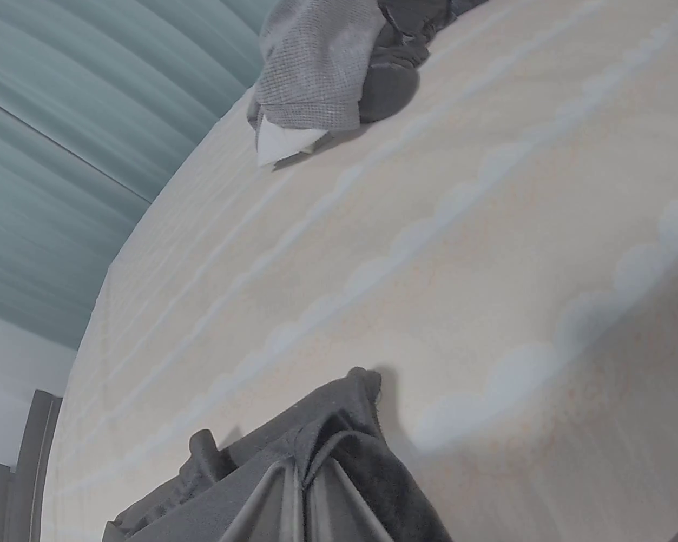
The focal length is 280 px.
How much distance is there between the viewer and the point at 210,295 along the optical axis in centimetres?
23.1

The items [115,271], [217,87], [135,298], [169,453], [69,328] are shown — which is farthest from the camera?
[69,328]

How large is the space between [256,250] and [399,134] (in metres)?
0.135

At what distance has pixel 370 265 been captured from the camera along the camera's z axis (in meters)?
0.142

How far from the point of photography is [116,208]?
1.255m

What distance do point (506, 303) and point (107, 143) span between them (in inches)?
64.99

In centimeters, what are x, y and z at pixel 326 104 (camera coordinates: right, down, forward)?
(-0.6, -12.1, 19.4)

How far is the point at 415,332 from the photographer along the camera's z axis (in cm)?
11.0

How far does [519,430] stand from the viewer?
0.071 meters

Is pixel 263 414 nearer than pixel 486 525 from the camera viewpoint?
No

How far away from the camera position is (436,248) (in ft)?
0.411

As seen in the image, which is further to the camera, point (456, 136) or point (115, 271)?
point (115, 271)

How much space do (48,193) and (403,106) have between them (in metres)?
1.812

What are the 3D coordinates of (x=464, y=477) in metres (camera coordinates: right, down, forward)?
(0.042, 0.063, 0.072)

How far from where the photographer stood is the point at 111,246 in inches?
53.76

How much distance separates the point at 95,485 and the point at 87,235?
5.403ft

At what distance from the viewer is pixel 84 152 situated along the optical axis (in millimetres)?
1021

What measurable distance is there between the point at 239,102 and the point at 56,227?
4.413 feet

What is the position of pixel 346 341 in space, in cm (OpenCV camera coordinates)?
(0.4, 3.2, 12.6)

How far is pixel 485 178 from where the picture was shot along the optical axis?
0.422 ft

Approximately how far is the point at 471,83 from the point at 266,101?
15.3 cm

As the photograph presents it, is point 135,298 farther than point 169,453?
Yes

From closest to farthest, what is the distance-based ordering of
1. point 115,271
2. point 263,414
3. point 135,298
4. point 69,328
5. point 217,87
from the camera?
point 263,414, point 135,298, point 115,271, point 217,87, point 69,328
